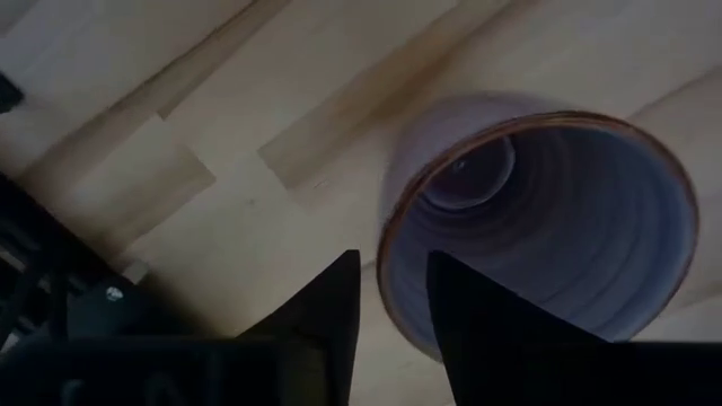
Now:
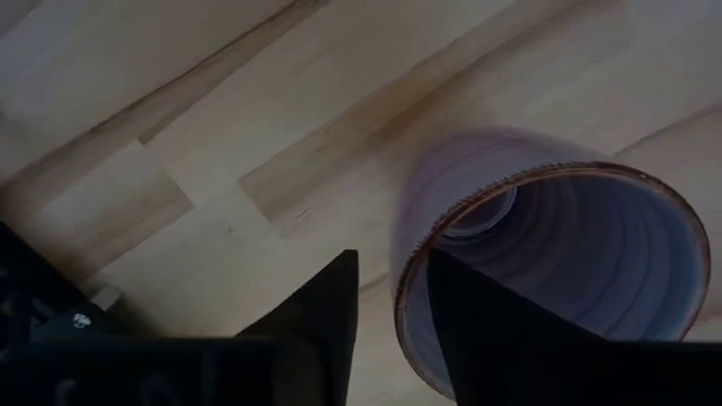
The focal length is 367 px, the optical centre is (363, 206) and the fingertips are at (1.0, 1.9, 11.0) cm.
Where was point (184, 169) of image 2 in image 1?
[204, 142]
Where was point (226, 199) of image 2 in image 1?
[246, 170]
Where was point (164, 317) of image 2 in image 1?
[192, 291]
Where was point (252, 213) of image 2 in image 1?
[272, 184]
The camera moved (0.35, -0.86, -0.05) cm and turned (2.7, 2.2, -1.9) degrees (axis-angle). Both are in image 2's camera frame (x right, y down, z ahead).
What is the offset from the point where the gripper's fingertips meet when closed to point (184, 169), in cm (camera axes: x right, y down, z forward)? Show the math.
Match in image 1: (204, 142)
Lens distortion: small
Corrected for the turn = (204, 142) rotated by (-2.7, -2.2, 1.9) degrees = (190, 153)
Parallax in y = 153 - 169 = -16 px
Pixels from centre = 153 - 206 = -53 px
Depth = (focal length * move down - pixels from centre * move ahead) / parallax = (367 * (-0.86) - (-53) * (-0.05)) / (-16) = (-315.62 - 2.65) / (-16) = -318.27 / (-16) = 19.9 cm
Right of the camera = (x - centre x) * depth / focal length = (184 - 363) * 19.9 / 367 = -9.7 cm
Down from the camera = (y - centre y) * depth / focal length = (169 - 206) * 19.9 / 367 = -2.0 cm
Offset = (right, down, depth) - fingertips = (-9.7, -2.0, 19.9) - (1.0, 1.9, 11.0) = (-10.7, -3.9, 8.9) cm
Between the fingers? no
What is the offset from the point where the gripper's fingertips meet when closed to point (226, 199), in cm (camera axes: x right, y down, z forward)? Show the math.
Match in image 1: (246, 170)
Lens distortion: small
Corrected for the turn = (246, 170) rotated by (-2.7, -2.2, 1.9) degrees = (232, 183)
Parallax in y = 183 - 199 = -16 px
Pixels from centre = 183 - 206 = -23 px
Depth = (focal length * move down - pixels from centre * move ahead) / parallax = (367 * (-0.86) - (-23) * (-0.05)) / (-16) = (-315.62 - 1.15) / (-16) = -316.77 / (-16) = 19.8 cm
Right of the camera = (x - centre x) * depth / focal length = (226 - 363) * 19.8 / 367 = -7.4 cm
Down from the camera = (y - centre y) * depth / focal length = (199 - 206) * 19.8 / 367 = -0.4 cm
Offset = (right, down, depth) - fingertips = (-7.4, -0.4, 19.8) - (1.0, 1.9, 11.0) = (-8.4, -2.3, 8.8) cm
Between the fingers? no
